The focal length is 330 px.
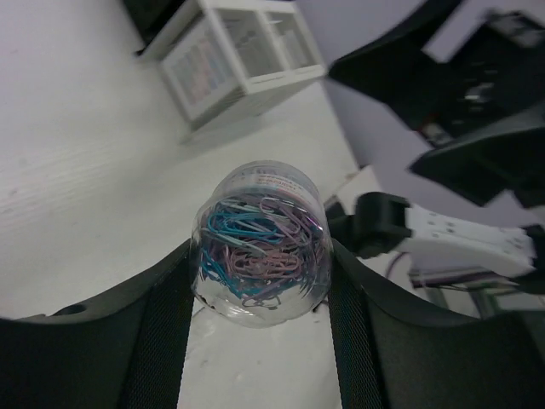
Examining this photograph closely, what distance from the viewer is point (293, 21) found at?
0.426 metres

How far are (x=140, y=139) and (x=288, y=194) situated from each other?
0.914ft

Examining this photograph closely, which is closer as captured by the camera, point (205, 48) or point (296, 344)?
point (205, 48)

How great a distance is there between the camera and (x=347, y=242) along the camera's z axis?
0.504 meters

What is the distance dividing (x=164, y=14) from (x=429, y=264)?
2.328ft

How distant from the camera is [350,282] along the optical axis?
0.095m

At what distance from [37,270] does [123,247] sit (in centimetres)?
7.0

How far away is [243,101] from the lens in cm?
36.1

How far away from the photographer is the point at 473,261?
0.460m

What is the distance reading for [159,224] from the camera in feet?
1.142

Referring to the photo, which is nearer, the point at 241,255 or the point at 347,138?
the point at 241,255

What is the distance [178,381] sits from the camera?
0.365ft

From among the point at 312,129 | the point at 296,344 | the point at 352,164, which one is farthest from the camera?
the point at 352,164

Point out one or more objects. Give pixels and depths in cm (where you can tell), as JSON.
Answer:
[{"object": "white box", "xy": [248, 60]}, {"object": "clip jar", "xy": [260, 247], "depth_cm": 12.2}]

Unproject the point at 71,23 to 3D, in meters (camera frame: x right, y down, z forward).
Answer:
(-0.204, -0.182, 0.326)

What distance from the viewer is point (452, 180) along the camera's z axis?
0.187 m

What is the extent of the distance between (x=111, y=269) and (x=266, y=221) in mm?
240

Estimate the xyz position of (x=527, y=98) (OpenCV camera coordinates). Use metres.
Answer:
(0.160, -0.069, 0.210)
